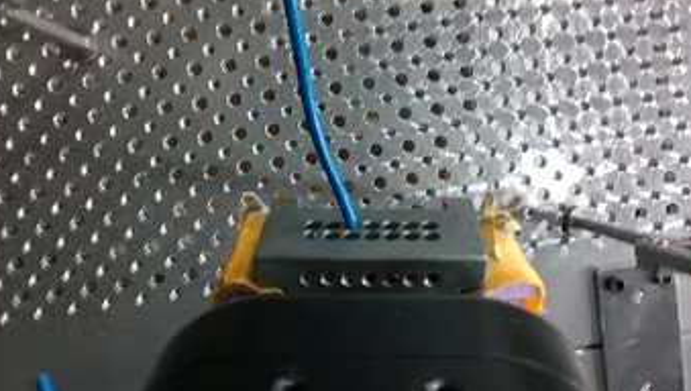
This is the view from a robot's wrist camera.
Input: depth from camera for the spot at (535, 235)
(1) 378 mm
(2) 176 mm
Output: 1
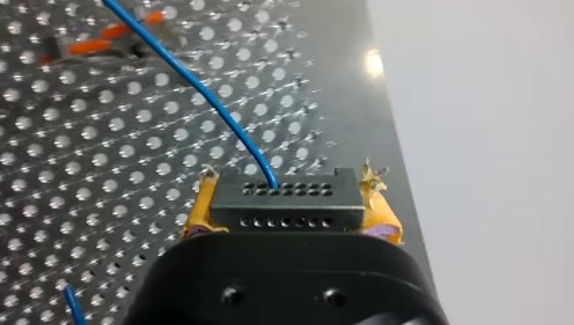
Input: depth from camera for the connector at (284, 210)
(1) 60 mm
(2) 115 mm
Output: 2
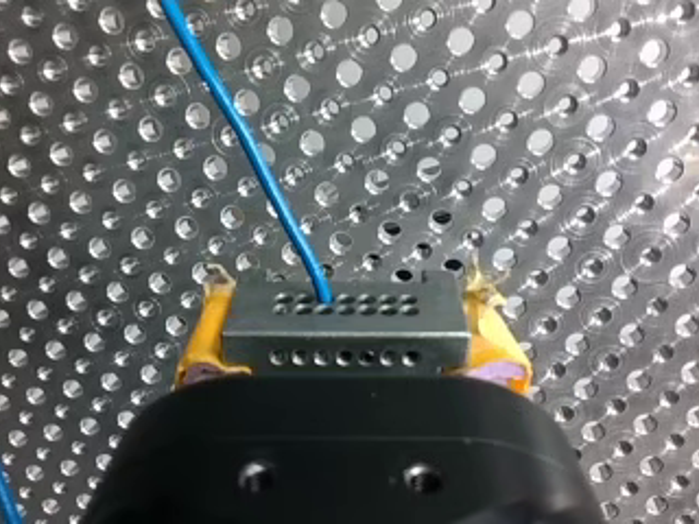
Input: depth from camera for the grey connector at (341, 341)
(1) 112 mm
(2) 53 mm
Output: 1
